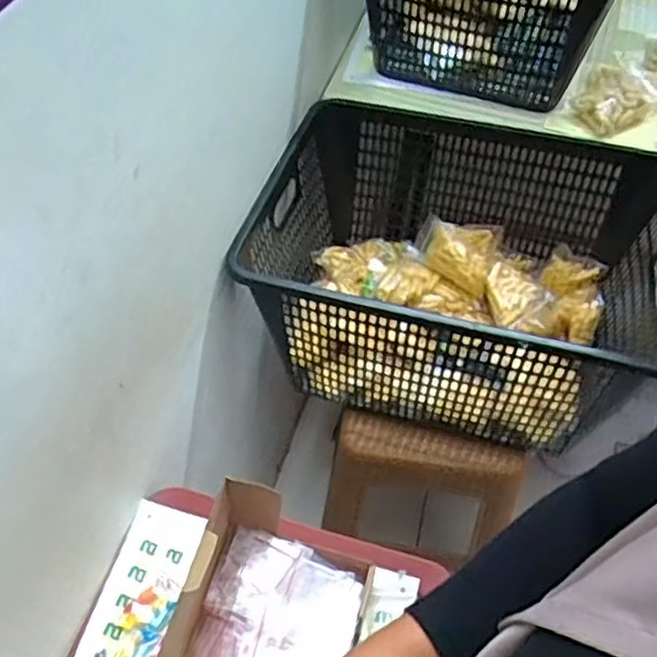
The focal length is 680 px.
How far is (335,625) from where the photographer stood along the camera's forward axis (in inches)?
25.76

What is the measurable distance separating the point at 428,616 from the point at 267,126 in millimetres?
667

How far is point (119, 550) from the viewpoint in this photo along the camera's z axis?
744mm

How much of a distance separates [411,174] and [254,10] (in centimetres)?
39.5

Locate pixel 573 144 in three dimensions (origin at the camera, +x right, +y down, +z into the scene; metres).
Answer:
(0.354, -0.266, 0.977)

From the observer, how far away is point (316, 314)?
0.841 metres

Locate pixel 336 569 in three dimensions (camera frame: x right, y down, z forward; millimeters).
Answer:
(8, 245, 688)

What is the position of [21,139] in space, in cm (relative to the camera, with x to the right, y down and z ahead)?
(-20.1, -12.4, 44.3)

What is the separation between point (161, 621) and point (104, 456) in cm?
18.7

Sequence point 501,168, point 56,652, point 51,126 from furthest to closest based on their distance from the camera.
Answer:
1. point 501,168
2. point 56,652
3. point 51,126

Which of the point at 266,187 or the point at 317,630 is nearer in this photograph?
the point at 317,630

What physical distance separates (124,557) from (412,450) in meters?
0.437

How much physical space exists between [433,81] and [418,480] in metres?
0.623

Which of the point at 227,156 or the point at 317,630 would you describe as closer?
the point at 317,630

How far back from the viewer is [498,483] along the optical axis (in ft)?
3.227

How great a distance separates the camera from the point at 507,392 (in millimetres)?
855

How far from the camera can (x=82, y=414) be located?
58.7 cm

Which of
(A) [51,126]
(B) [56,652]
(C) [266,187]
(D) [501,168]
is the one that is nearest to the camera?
(A) [51,126]

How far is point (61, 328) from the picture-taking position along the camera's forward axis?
0.529m

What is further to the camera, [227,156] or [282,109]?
[282,109]

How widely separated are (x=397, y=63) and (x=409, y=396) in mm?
531

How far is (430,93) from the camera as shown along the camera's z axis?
3.509ft

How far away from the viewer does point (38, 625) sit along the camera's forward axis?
0.604 m
